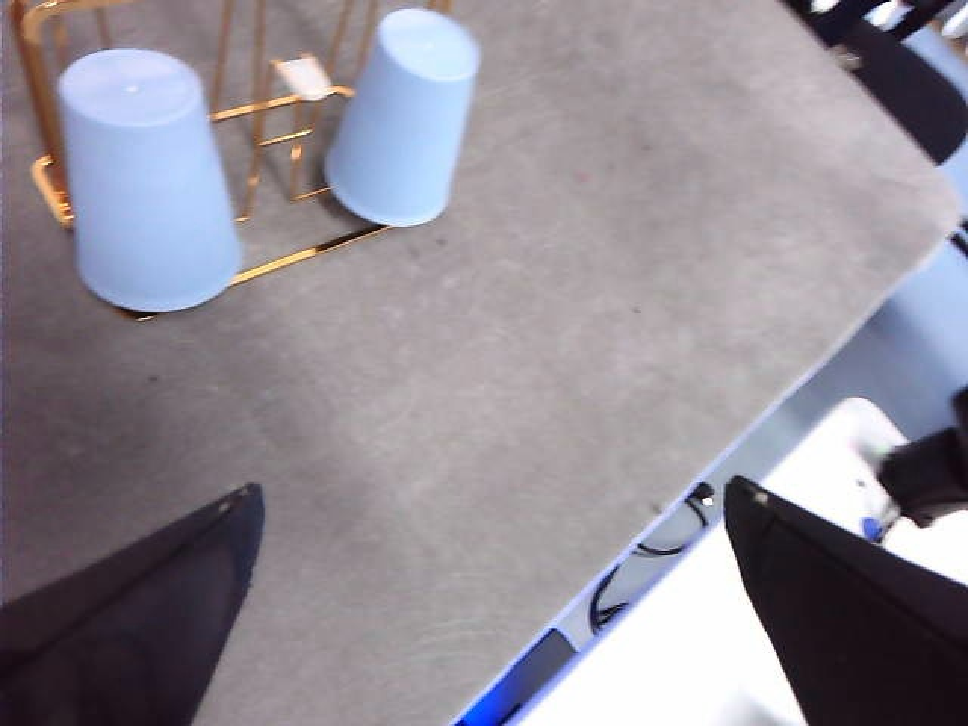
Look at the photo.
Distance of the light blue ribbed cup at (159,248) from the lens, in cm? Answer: 34.0 centimetres, roughly.
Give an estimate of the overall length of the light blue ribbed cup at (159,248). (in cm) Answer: close to 12.7 centimetres
